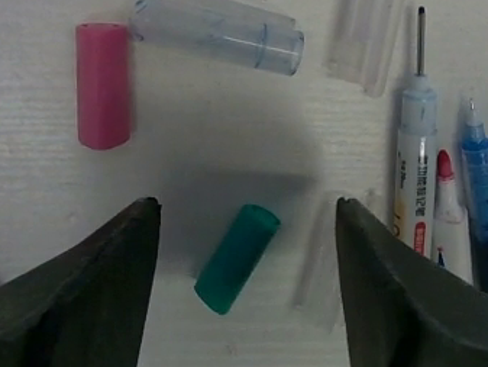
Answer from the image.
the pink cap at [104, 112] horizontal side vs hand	left
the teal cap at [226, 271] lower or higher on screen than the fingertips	lower
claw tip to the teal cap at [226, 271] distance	1 in
